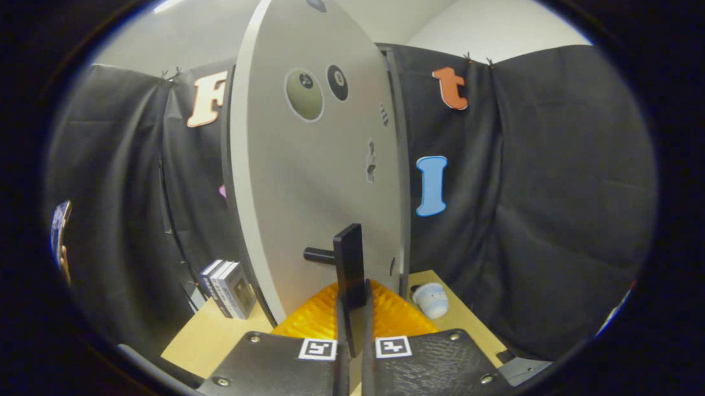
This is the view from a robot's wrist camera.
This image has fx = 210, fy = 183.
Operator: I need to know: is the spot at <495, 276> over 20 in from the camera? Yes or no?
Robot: Yes.
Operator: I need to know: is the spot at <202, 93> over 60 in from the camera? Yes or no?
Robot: No.
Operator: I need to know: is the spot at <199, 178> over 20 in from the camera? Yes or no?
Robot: Yes.
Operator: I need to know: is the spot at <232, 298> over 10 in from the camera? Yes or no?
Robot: Yes.
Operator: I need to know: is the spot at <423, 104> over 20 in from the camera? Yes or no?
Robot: Yes.
